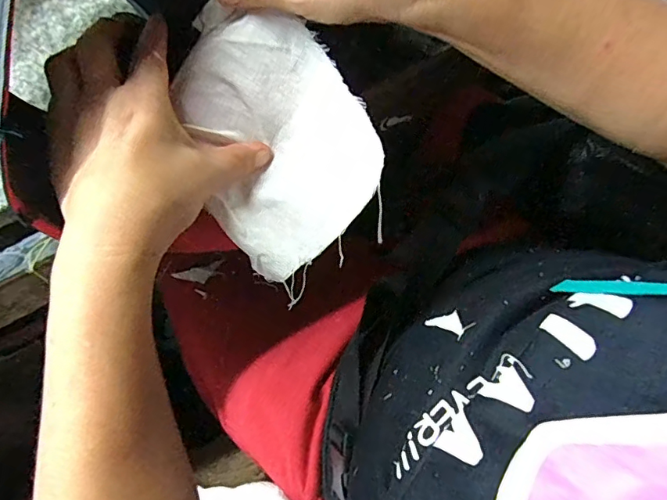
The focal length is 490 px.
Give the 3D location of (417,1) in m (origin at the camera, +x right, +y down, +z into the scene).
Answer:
(0.044, -0.129, 0.252)

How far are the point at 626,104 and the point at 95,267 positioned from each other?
0.294 meters

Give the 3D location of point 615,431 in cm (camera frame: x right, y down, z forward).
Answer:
(11.5, 7.4, 20.4)

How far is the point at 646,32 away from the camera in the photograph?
263 mm

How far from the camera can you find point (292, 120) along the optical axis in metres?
0.299

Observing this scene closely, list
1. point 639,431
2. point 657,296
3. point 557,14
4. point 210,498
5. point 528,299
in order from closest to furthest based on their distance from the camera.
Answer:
point 639,431
point 657,296
point 557,14
point 528,299
point 210,498

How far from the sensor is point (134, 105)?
25.0cm

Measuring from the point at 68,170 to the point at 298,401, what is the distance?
0.266m

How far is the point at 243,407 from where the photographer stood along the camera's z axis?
447 mm

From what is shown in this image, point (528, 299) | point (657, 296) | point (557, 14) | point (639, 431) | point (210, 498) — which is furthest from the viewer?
point (210, 498)

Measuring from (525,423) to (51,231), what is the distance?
26.1cm

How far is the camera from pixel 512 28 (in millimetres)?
260

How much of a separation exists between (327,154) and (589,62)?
15.2 cm

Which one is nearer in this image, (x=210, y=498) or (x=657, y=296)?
(x=657, y=296)

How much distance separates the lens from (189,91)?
0.297 metres

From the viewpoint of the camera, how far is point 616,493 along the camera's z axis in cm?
18.7

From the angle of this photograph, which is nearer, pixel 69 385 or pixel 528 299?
pixel 69 385

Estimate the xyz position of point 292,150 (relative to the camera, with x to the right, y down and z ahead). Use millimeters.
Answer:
(-25, -61, 295)

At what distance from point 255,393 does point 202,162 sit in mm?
250

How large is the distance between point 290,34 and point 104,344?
0.201 meters

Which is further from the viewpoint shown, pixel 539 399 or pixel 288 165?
pixel 288 165

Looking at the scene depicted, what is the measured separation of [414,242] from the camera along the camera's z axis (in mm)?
401

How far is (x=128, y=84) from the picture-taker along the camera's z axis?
0.846 feet
